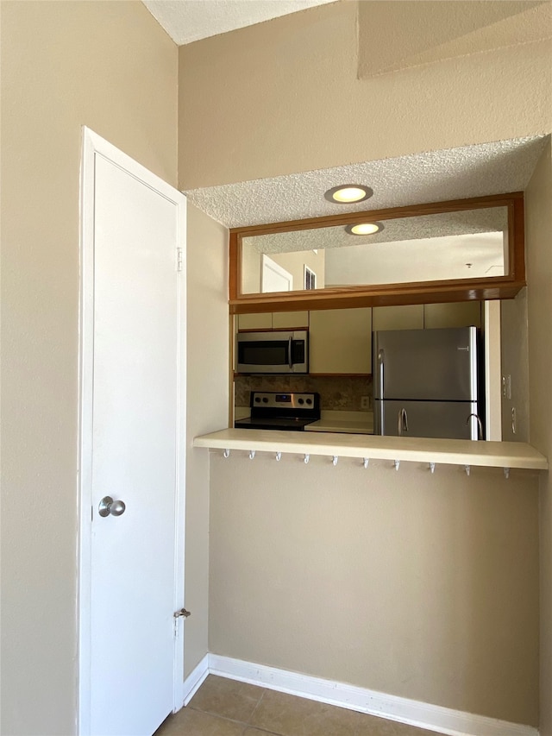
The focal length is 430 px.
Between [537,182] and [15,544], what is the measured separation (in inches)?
72.8

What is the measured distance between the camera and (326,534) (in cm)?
180

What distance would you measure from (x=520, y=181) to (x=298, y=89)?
852 mm

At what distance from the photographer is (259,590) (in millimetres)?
1881

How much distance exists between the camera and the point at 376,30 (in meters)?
1.38

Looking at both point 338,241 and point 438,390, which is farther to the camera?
point 438,390

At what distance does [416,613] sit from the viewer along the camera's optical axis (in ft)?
5.51

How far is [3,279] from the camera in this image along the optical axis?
3.26 feet

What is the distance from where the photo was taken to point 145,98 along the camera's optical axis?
4.89 ft

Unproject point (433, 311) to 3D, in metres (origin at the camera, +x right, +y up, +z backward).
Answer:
(1.28, 0.46, -3.50)

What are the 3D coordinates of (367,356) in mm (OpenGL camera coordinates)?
(810, 99, -3799)

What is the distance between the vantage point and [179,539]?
170 cm

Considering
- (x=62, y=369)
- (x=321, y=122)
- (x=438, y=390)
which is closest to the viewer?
(x=62, y=369)

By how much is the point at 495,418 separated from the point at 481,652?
1704 mm

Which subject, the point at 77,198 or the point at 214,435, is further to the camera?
the point at 214,435

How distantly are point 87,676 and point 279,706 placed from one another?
2.92ft

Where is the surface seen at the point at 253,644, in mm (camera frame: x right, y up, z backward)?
(-100, -1208, -1880)

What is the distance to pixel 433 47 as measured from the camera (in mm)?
1316

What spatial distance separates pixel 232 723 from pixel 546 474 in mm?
1474

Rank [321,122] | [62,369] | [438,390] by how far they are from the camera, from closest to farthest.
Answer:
[62,369], [321,122], [438,390]

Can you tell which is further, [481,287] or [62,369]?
[481,287]

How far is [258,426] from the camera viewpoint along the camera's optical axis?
3906 mm

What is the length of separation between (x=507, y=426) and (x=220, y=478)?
4.39 ft
